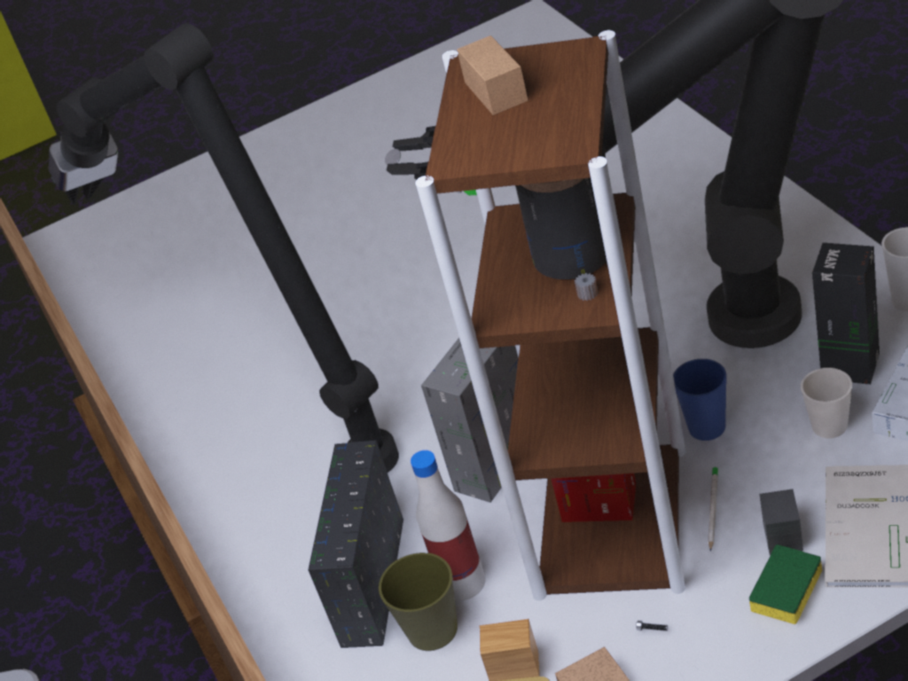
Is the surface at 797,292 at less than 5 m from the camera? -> yes
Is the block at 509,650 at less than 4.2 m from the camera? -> yes
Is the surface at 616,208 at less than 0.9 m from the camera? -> no
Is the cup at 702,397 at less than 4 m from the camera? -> yes
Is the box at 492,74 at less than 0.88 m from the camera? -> no
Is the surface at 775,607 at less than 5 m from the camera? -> yes
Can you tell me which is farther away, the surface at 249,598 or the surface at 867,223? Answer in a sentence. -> The surface at 867,223 is further away.
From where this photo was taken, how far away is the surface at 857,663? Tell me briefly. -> 2.68 m, roughly.
